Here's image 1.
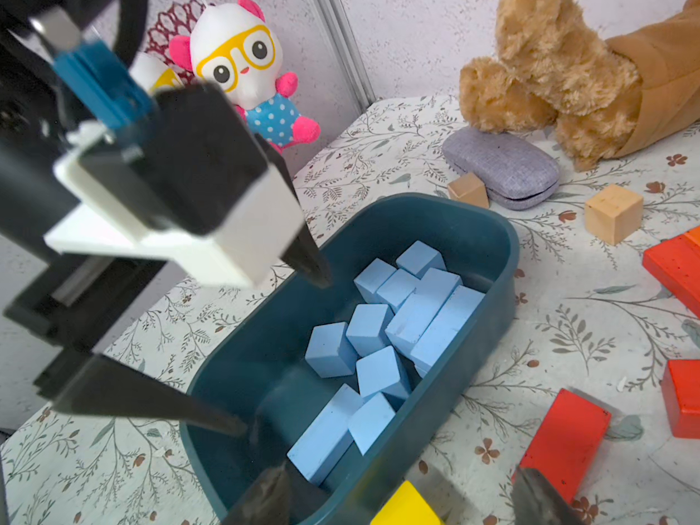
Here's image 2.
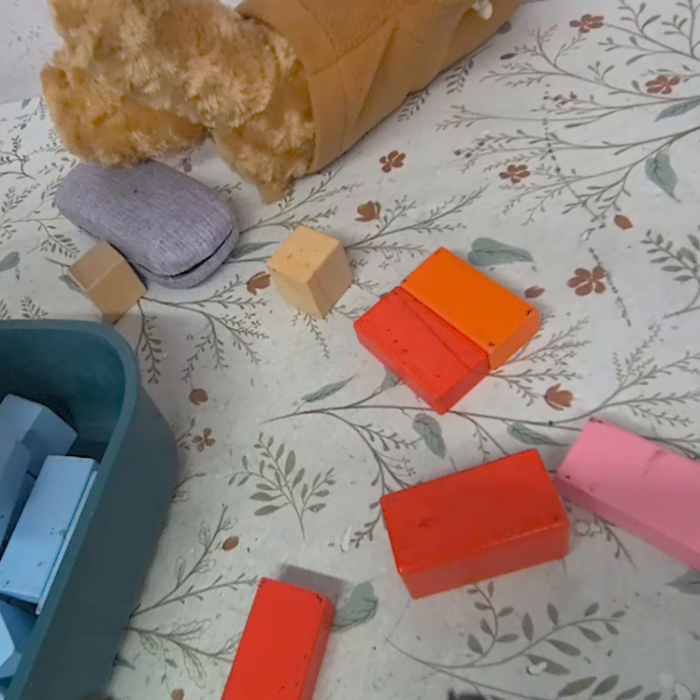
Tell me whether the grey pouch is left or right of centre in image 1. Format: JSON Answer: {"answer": "right"}
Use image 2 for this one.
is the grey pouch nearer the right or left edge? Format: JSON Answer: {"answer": "left"}
